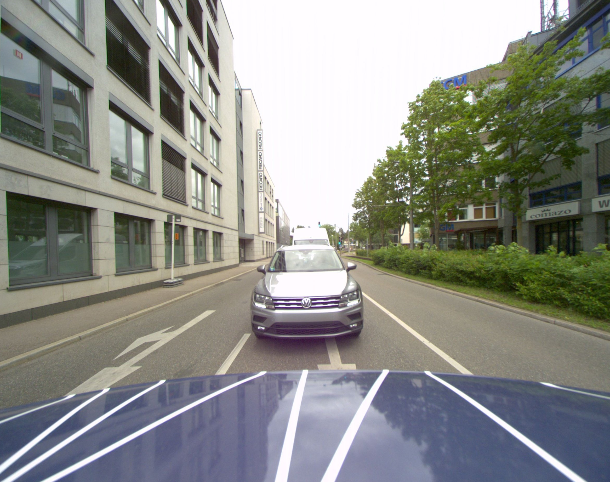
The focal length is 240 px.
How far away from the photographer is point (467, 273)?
784 cm

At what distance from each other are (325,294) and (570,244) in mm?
21938

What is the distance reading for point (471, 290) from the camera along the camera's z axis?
7.92m

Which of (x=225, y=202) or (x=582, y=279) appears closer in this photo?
(x=582, y=279)

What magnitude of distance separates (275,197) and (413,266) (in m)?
40.5

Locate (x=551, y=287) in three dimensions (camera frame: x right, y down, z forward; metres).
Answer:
(5.76, 1.08, 5.50)

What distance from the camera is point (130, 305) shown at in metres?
7.27

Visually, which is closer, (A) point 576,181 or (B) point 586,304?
(B) point 586,304

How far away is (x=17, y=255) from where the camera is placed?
5.21 meters

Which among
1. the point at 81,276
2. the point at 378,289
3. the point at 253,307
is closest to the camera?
the point at 253,307

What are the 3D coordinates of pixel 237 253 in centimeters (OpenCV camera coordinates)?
(-600, 109, 2094)

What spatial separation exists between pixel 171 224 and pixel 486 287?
11.9 m

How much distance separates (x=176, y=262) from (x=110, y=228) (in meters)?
4.38

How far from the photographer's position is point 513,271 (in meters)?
6.39

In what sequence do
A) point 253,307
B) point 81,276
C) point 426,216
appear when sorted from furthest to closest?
point 426,216
point 81,276
point 253,307

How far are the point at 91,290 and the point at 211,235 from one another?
8863mm

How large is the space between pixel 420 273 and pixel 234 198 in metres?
15.9

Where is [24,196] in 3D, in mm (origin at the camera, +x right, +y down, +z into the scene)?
(-6109, -955, 5253)

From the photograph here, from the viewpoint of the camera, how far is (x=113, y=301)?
292 inches

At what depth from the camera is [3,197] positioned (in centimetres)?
491

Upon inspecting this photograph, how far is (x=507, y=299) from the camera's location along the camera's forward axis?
21.8 ft

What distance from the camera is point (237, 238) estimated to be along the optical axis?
69.3 ft

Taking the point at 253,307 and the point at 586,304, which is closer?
the point at 253,307
